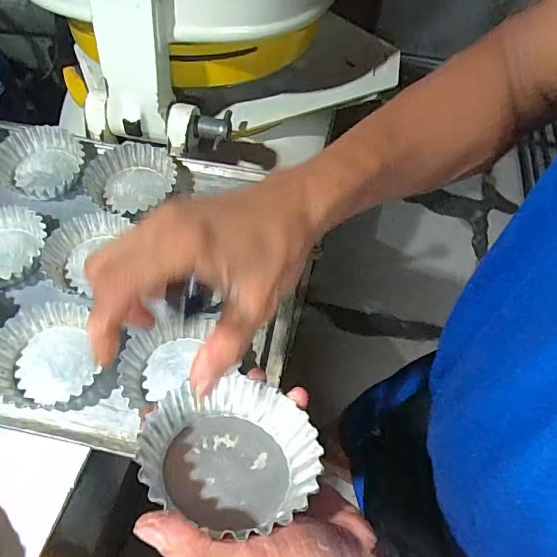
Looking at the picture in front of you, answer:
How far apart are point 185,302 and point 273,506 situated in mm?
129

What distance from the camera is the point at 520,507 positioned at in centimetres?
27.7

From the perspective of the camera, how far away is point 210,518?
24.2 centimetres

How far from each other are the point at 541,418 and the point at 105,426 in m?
0.31

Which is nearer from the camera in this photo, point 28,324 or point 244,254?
point 244,254

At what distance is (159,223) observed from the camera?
23.5 cm

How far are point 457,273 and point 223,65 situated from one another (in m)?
1.13

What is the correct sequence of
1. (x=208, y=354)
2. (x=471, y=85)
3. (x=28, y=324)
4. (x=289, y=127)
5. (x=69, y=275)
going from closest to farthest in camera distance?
(x=208, y=354) → (x=471, y=85) → (x=28, y=324) → (x=69, y=275) → (x=289, y=127)

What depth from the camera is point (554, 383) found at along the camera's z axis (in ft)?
0.84

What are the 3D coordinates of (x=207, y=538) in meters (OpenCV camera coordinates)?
(-0.034, 0.123, 0.208)

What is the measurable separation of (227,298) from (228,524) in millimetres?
124

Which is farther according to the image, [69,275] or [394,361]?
[394,361]

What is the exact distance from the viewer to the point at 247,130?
693 mm

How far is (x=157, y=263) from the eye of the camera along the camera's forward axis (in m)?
0.22

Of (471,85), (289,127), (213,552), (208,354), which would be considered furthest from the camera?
(289,127)

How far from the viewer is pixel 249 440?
0.29 meters

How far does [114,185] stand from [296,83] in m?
0.37

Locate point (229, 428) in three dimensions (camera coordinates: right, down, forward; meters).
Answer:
(-0.033, 0.099, 0.293)

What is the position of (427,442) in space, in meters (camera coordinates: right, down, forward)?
(0.134, 0.151, 0.423)

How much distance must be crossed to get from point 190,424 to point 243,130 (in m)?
0.51

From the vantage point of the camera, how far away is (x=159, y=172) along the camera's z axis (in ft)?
1.75

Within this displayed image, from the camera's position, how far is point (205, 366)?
0.788 ft

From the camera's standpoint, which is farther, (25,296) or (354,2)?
(354,2)
